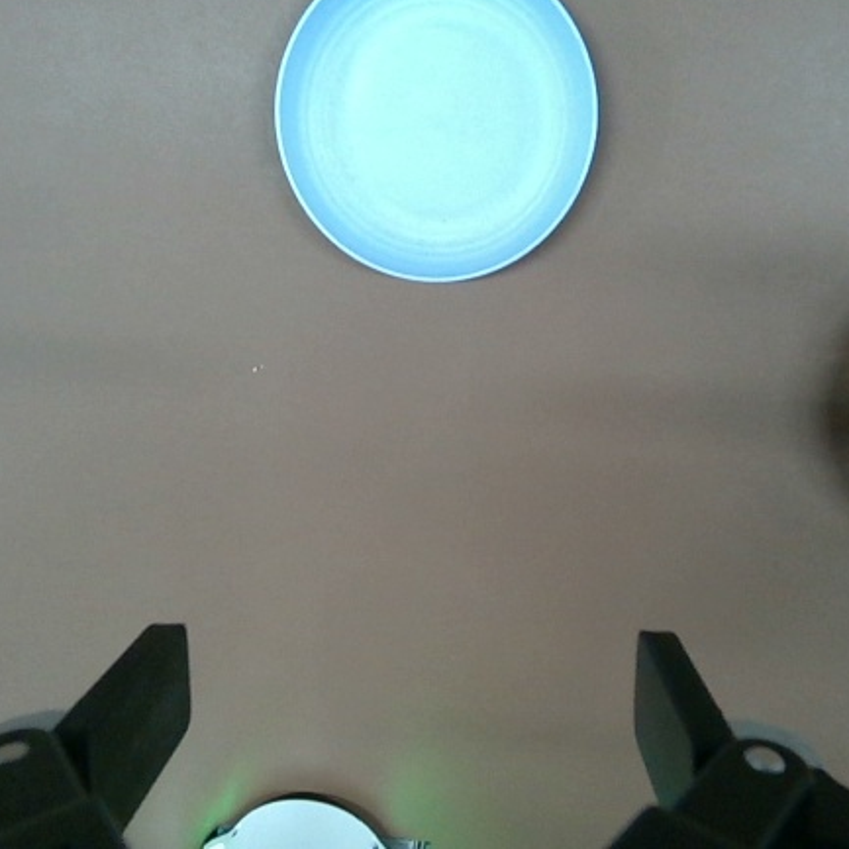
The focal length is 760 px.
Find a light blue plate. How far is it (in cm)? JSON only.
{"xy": [440, 95], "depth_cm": 47.9}
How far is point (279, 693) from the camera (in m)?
0.63
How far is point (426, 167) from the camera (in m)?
0.49
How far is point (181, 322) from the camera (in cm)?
53.8
